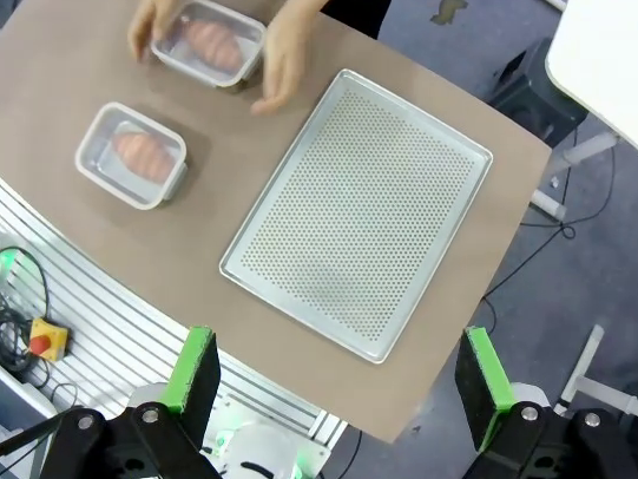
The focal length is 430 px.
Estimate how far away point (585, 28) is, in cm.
75.4
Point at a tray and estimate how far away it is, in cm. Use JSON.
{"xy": [359, 211], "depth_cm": 69.2}
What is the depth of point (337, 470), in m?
1.471
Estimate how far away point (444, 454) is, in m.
1.484
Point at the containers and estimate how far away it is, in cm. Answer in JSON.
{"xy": [132, 155], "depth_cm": 65.1}
